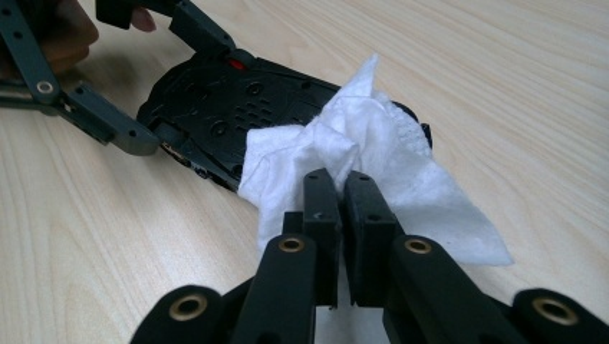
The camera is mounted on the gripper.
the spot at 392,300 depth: 68 mm
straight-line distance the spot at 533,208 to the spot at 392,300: 115 mm
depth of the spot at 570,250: 131 mm
